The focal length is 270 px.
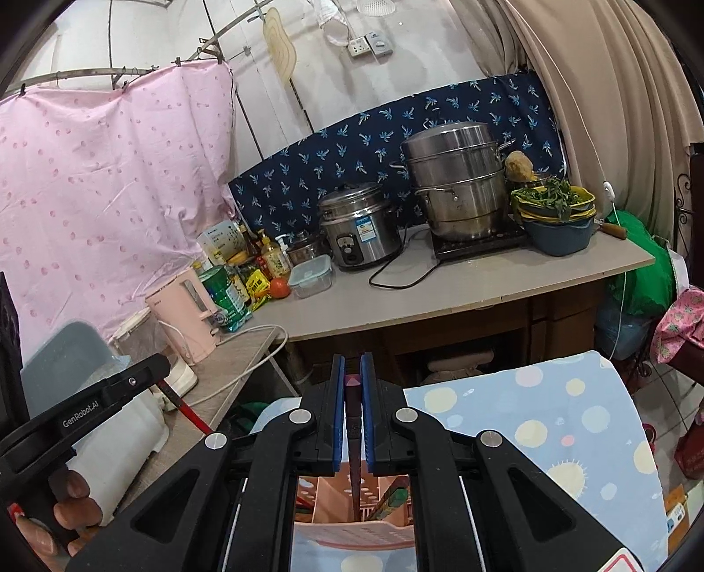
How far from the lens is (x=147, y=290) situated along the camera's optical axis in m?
0.701

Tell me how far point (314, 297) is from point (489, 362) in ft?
2.523

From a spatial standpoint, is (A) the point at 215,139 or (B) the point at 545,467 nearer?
(B) the point at 545,467

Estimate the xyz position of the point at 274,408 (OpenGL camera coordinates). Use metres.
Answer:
(-0.171, -0.241, -0.533)

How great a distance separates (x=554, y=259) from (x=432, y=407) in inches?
19.60

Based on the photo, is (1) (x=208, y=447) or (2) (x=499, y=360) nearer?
(1) (x=208, y=447)

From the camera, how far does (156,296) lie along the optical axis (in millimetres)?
596

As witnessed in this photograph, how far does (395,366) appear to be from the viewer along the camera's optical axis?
2.792 ft

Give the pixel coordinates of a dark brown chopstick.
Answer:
[354, 458]

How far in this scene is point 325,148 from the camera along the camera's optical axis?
0.977 m

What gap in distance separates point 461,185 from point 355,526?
2.335 feet

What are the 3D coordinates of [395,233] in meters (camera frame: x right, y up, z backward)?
(0.142, 0.211, -0.903)

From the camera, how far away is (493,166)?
1.975ft

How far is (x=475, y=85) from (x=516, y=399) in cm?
104.2

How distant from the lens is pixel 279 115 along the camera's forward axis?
102.6cm

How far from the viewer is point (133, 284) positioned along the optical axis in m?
0.654

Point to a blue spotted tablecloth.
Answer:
(572,431)

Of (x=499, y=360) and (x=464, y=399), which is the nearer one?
(x=464, y=399)

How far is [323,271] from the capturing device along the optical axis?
0.847m
